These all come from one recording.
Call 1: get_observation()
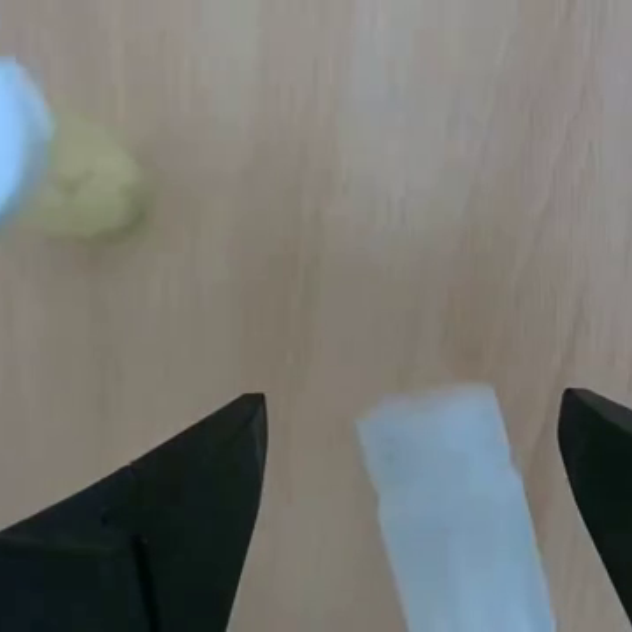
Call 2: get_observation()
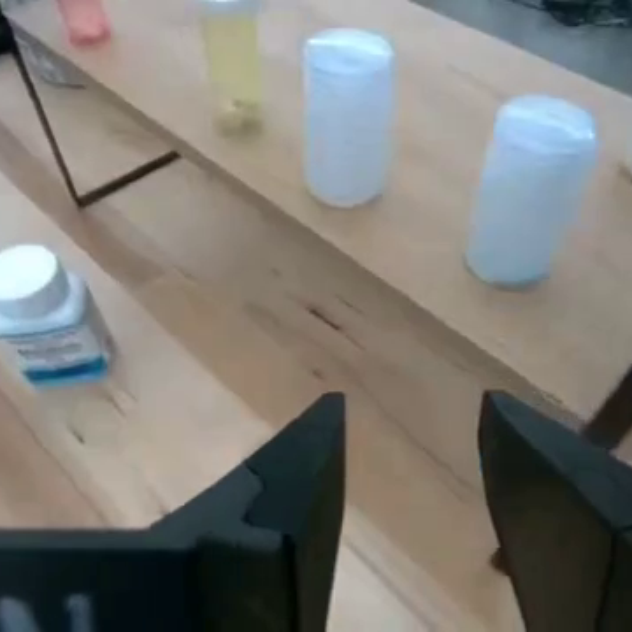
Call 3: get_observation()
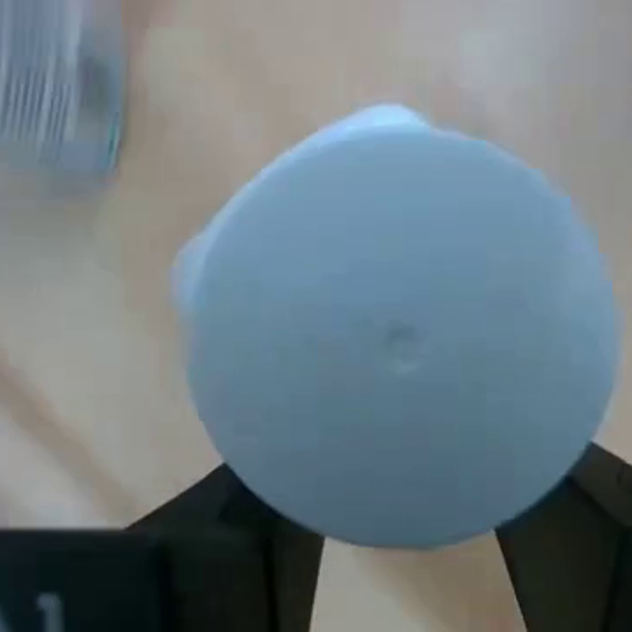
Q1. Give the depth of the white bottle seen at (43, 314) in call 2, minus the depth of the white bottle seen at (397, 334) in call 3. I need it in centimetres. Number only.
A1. 23.8

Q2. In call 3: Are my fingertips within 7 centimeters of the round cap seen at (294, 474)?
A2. yes

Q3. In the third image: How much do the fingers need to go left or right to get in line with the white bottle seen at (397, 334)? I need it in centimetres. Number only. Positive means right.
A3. -0.7

